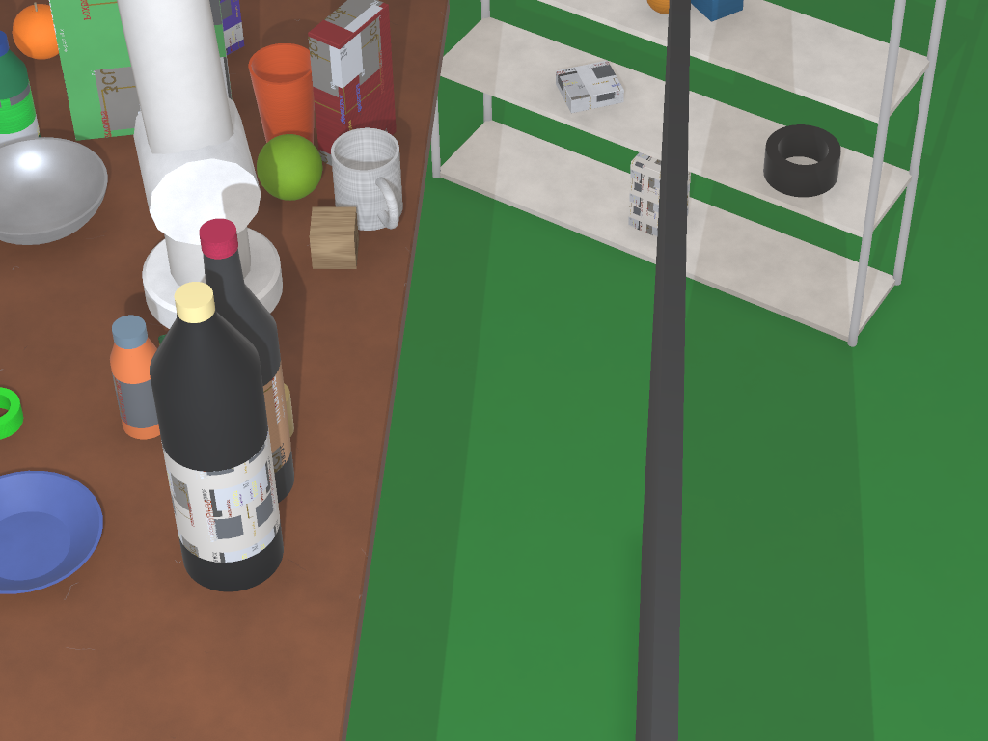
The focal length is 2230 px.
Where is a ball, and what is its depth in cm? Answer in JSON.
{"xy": [289, 167], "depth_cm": 222.5}
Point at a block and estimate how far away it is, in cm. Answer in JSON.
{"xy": [334, 237], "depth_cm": 217.0}
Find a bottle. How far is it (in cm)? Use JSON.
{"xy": [134, 377], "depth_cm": 198.6}
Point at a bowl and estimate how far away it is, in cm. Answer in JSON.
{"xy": [47, 189], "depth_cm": 228.3}
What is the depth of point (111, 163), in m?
2.32
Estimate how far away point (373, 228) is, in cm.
223.8
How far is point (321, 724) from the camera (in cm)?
182.0
